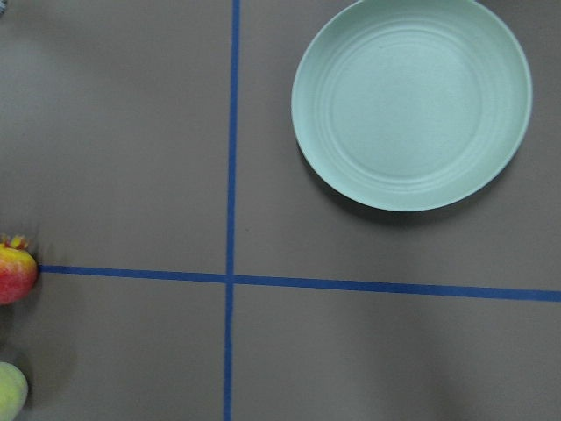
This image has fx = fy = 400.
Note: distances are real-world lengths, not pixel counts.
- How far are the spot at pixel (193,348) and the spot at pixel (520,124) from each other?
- 42.2 centimeters
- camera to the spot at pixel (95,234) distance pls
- 53.2 centimeters
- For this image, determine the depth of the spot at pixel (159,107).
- 51.7 centimeters
